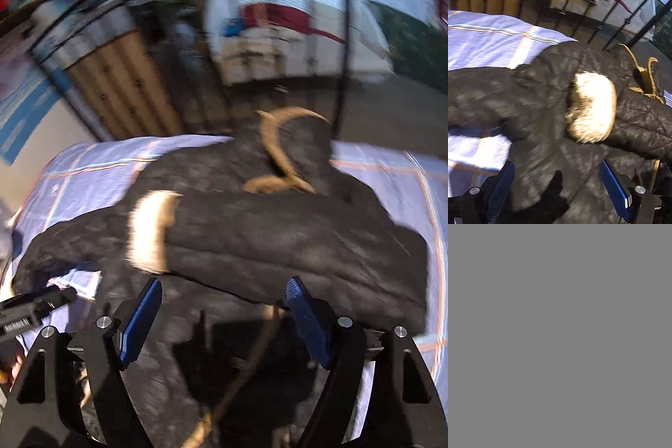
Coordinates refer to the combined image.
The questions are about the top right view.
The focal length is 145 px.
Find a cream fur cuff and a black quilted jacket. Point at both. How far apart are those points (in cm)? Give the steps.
Cream fur cuff: at (591, 106), depth ≈ 18.7 cm
Black quilted jacket: at (534, 110), depth ≈ 18.5 cm
Offset across the image ≈ 7.4 cm
Depth offset = 18.7 - 18.5 = 0.2 cm
Distance = sqrt(offset across the image^2 + depth offset^2) = sqrt(7.4^2 + 0.2^2) = 7.4 cm
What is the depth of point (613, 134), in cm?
20.5
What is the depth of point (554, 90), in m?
0.211
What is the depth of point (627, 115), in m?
0.204
